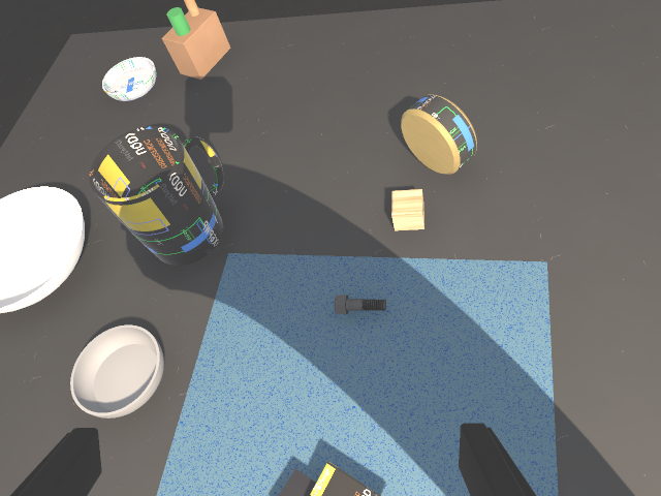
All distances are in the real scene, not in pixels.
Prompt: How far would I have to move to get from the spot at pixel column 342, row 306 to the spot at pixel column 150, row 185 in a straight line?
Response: 27.0 cm

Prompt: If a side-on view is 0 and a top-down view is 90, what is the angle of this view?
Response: 55°

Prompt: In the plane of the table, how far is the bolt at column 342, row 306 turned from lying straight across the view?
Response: 7°

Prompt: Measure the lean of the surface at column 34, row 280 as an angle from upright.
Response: 90°

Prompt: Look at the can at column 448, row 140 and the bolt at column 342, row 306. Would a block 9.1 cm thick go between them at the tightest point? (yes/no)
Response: yes

